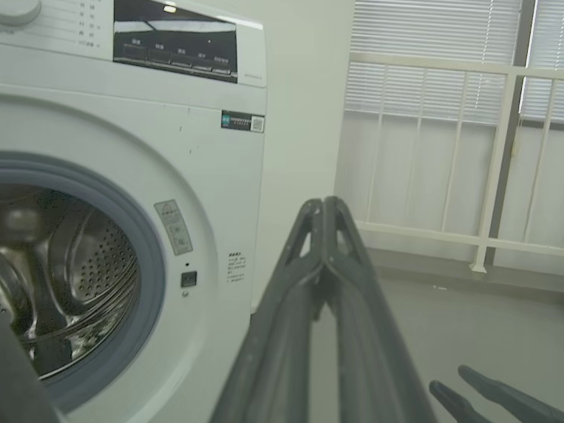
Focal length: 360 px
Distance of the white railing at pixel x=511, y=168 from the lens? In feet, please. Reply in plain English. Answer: From the viewpoint of this photo, the white railing at pixel x=511, y=168 is 5.0ft away.
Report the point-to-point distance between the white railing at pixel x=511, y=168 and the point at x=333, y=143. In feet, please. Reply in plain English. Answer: The point at x=333, y=143 lies at a distance from the white railing at pixel x=511, y=168 of about 2.9ft.
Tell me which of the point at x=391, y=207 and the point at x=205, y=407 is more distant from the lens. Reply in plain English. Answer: From the camera's viewpoint, the farther of the point at x=391, y=207 and the point at x=205, y=407 is the point at x=391, y=207.
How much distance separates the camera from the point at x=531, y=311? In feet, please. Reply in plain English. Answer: The scene depth at the point at x=531, y=311 is 4.6ft.
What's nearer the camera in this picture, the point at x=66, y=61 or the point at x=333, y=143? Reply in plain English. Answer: Of the two, the point at x=66, y=61 and the point at x=333, y=143, the one nearest the camera is the point at x=66, y=61.
